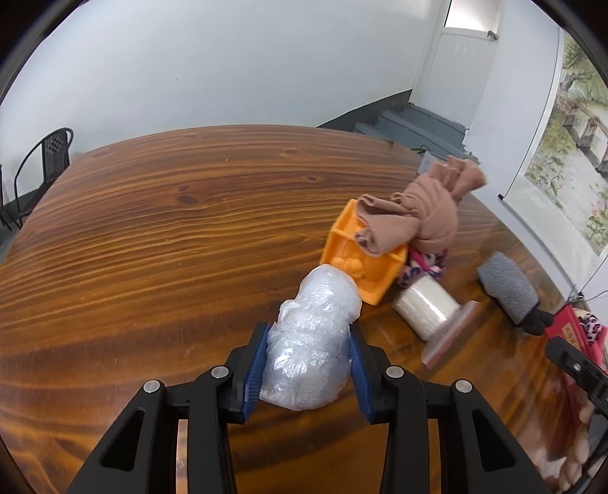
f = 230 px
Order the surface at [474, 103] and the surface at [125, 364] by distance to the camera: which is closest?
Answer: The surface at [125, 364].
distance camera the surface at [329, 155]
Answer in cm. A rough figure will do.
Answer: 41 centimeters.
The surface at [125, 364] and the surface at [214, 179]: distance, in cm? A rough figure will do.
Answer: 25 centimeters.
Compute the depth of the surface at [156, 363] in camera coordinates. Answer in cm. A rough figure will do.
Answer: 12 centimeters.
What's farther from the viewpoint: the surface at [331, 327] or the surface at [214, 179]?
Answer: The surface at [214, 179].
